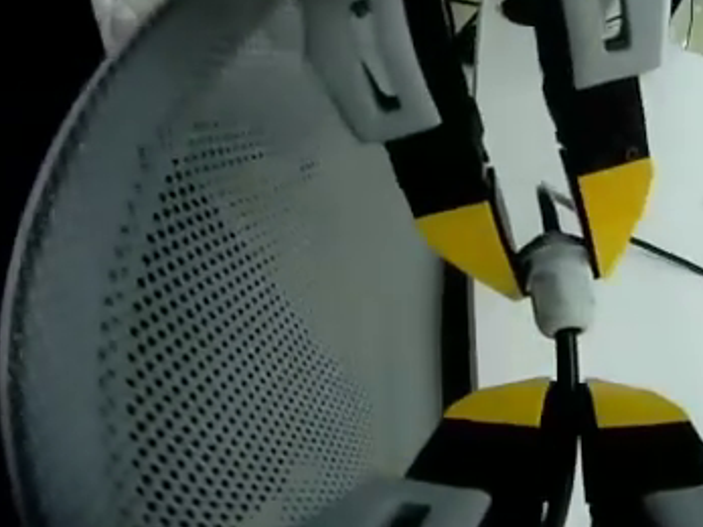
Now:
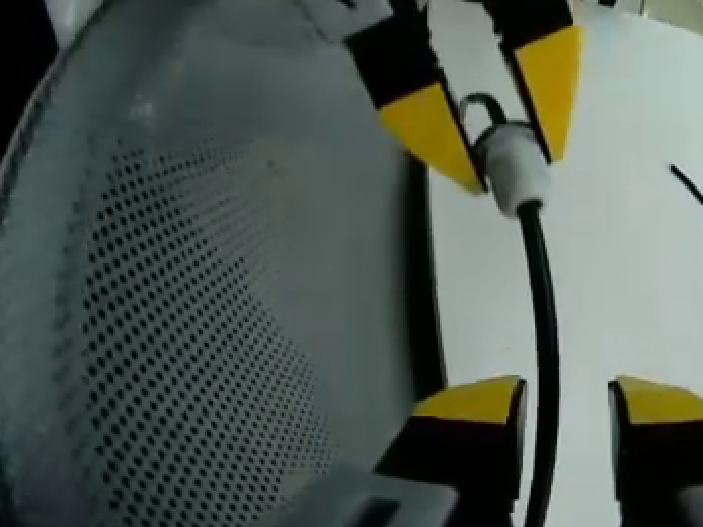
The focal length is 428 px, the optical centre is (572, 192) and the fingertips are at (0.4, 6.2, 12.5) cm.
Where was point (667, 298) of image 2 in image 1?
[698, 333]
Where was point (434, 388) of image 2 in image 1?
[465, 387]
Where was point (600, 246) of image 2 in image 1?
[637, 278]
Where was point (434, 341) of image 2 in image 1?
[467, 344]
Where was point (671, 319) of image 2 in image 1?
[700, 353]
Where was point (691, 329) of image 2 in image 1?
out of view
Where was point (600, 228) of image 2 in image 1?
[639, 260]
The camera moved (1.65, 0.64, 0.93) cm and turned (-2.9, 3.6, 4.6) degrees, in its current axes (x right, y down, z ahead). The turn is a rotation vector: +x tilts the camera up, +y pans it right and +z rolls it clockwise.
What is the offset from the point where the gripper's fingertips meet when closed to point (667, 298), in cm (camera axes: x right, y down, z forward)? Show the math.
In image 1: (698, 333)
Lens distortion: too large to triangulate
Depth by eye ≈ 36.2 cm
Right of the camera ≈ 8.4 cm
Down from the camera ≈ 9.4 cm
Offset = (right, down, depth) − fingertips = (8.4, 9.4, 36.2) − (0.4, 6.2, 12.5) = (8.0, 3.2, 23.7) cm
Would closing now pinch that exact spot? no
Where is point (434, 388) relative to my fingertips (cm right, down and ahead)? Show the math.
In image 1: (465, 387)
Lens distortion: too large to triangulate
Depth by eye ≈ 24.8 cm
Right of the camera ≈ -9.0 cm
Down from the camera ≈ 12.8 cm
Offset = (right, down, depth) − fingertips = (-9.0, 12.8, 24.8) − (0.4, 6.2, 12.5) = (-9.4, 6.6, 12.3) cm
Would closing now pinch that exact spot? no
